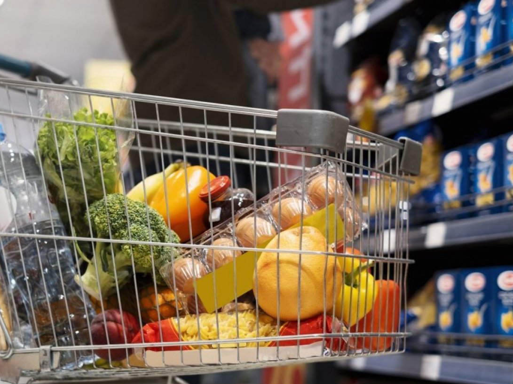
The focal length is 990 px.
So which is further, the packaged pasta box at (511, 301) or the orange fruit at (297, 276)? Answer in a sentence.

My answer is the packaged pasta box.

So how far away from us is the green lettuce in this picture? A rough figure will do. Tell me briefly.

Somewhere near 1.4 meters.

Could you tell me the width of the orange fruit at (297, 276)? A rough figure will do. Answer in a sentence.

It's about 0.1 meters across.

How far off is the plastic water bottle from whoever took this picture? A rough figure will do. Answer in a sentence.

It's about 1.4 meters away.

